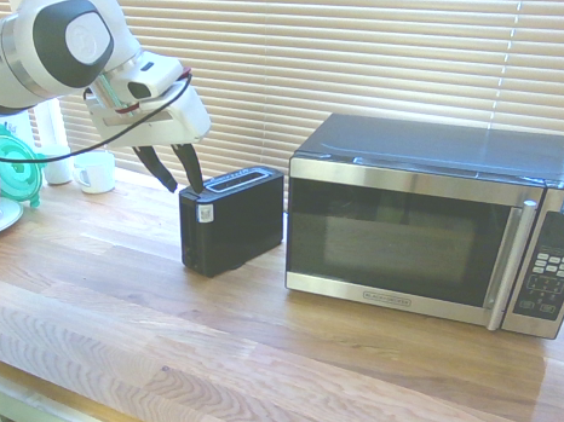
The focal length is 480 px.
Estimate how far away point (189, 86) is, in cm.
62.2
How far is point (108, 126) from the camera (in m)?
0.713
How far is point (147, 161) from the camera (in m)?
0.747
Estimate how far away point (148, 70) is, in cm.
60.0
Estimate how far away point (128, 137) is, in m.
0.709
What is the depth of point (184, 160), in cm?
70.1
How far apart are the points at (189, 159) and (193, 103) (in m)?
0.094
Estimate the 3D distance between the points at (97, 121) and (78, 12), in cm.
22.5
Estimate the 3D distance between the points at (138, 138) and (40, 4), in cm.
22.8
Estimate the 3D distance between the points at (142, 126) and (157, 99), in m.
0.079
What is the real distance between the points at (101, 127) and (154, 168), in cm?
9.8
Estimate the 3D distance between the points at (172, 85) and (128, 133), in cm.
13.2
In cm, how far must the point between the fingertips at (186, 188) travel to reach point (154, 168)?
5.9
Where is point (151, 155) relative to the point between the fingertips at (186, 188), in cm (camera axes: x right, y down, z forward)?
-5.0, -4.7, -2.7
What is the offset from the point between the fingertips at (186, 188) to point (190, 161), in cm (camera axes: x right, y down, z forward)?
1.7, -2.9, -7.0
